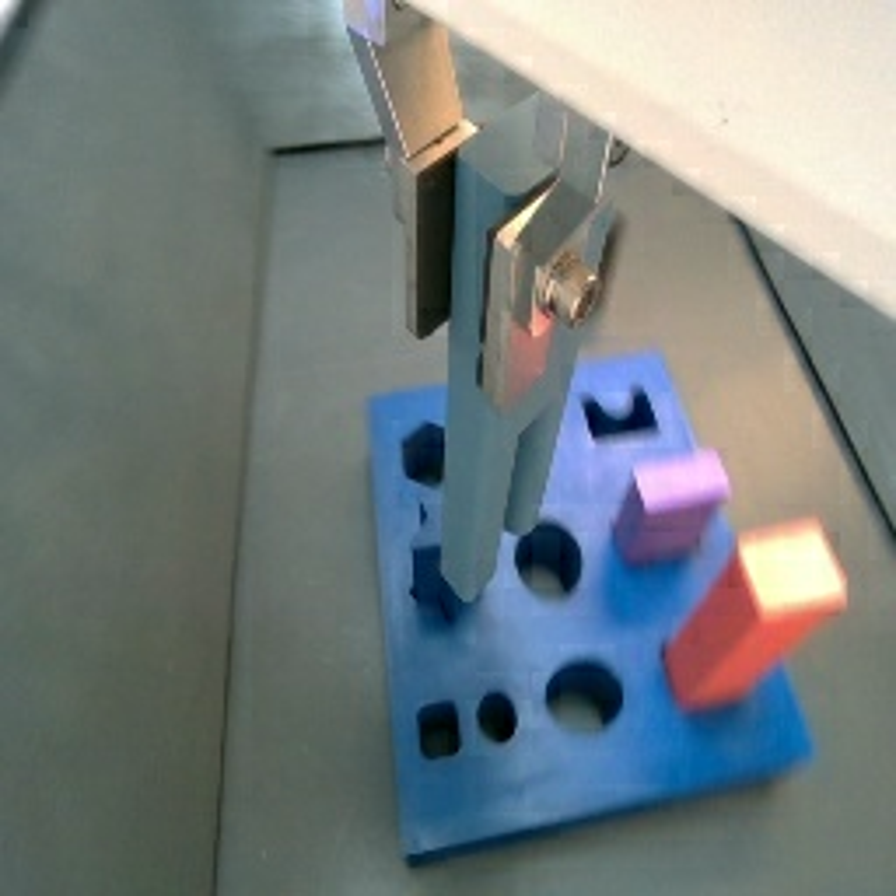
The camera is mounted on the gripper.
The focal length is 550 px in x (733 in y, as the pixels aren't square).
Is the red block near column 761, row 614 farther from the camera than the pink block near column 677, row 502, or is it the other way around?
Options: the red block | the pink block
the pink block
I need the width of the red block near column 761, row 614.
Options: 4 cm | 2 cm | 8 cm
4 cm
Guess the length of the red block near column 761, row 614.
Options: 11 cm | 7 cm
11 cm
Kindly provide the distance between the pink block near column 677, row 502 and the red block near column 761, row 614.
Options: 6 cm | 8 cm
8 cm
